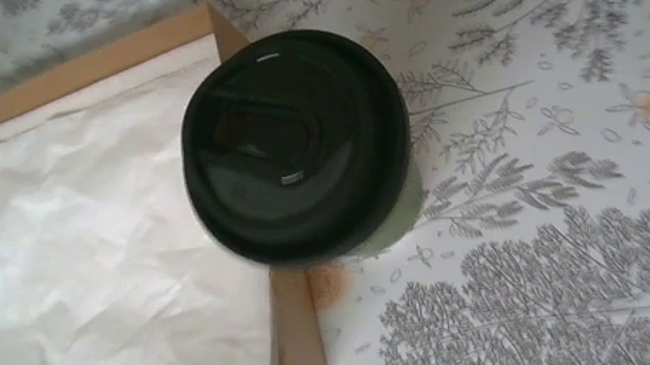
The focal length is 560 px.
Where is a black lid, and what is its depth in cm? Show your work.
Pixel: (298, 133)
Edges: (295, 32), (295, 264)
Size in pixels = 264 − 32 = 232 px
Physical size ≈ 8.3 cm
Depth = focal length × physical size / size in pixels = 560 × 8.3 / 232 = 20.0 cm
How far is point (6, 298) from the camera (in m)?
0.323
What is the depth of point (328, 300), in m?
0.307
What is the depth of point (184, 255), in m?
0.290
